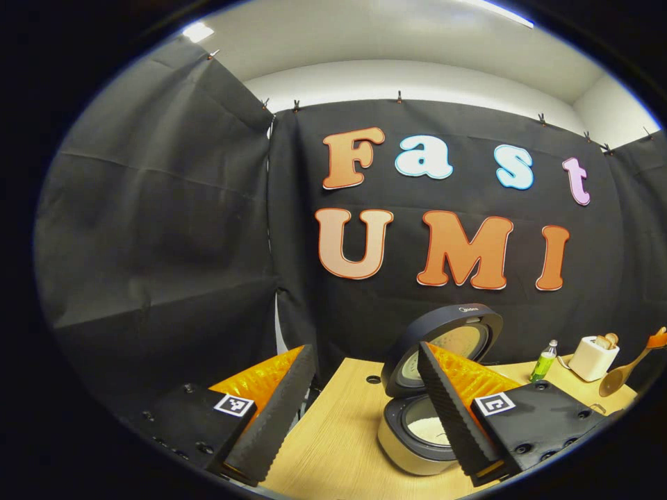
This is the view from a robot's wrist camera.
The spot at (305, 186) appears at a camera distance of 93.2 cm.
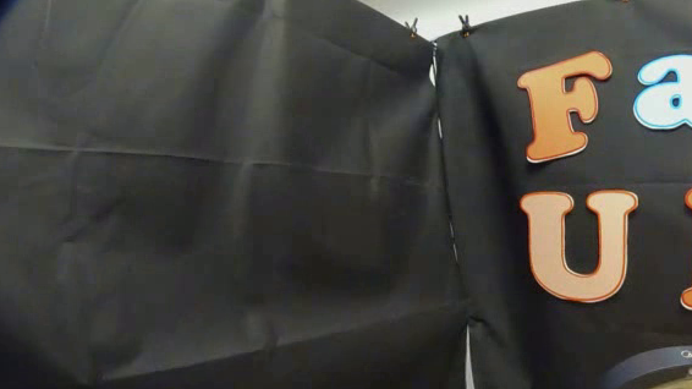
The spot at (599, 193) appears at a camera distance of 75.5 cm.
